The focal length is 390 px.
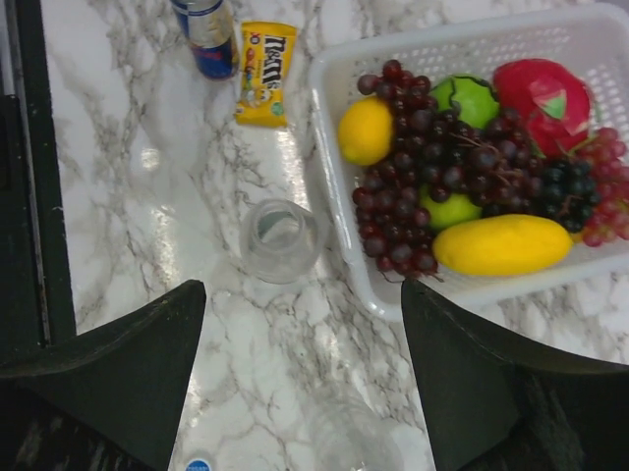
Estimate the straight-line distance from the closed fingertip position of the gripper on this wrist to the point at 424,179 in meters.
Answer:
0.260

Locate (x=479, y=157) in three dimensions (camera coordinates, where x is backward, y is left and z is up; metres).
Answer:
(-0.341, -0.144, 0.071)

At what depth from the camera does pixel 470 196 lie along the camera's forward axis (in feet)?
1.221

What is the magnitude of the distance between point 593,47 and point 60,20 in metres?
0.608

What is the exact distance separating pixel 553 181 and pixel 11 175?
1.906ft

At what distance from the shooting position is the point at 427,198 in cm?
39.2

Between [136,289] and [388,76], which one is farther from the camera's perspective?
[136,289]

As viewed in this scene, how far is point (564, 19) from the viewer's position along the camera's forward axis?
387 mm

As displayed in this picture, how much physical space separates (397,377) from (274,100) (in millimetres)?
342

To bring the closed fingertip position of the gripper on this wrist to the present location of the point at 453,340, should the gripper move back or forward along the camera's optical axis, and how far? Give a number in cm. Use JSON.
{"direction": "back", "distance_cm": 5.7}

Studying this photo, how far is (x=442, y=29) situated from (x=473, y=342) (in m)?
0.376

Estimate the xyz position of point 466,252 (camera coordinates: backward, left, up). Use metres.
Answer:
(-0.356, -0.138, -0.014)

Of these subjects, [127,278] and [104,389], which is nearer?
[104,389]

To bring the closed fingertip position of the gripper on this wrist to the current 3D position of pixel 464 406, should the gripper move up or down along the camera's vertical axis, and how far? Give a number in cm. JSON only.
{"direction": "down", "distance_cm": 1.8}

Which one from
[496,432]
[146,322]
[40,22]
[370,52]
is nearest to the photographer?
[496,432]

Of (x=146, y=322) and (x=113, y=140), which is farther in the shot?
(x=113, y=140)

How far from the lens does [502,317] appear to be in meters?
0.452

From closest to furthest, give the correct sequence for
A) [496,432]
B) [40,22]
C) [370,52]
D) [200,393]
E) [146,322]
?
[496,432]
[146,322]
[370,52]
[200,393]
[40,22]

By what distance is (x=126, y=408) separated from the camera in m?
0.088

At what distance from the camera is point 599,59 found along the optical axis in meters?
0.419

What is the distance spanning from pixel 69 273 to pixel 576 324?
59.1 cm

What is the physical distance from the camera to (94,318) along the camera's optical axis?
1.365 ft

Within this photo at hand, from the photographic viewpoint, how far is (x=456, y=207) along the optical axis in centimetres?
38.0

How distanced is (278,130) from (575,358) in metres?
0.423

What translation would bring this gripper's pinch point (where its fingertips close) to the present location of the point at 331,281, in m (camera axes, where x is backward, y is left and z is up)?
(-0.292, -0.023, -0.030)

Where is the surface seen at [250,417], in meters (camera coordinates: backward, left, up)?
(-0.416, 0.073, -0.195)

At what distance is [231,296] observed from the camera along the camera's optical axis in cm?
43.0
